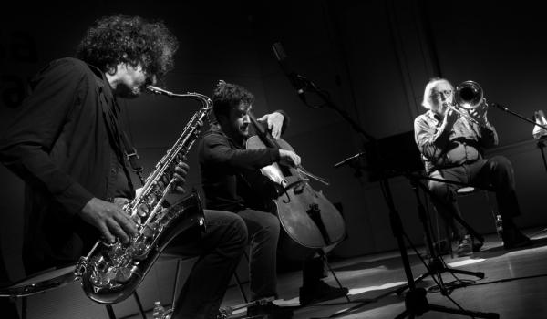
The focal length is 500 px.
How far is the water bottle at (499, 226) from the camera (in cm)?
469.9
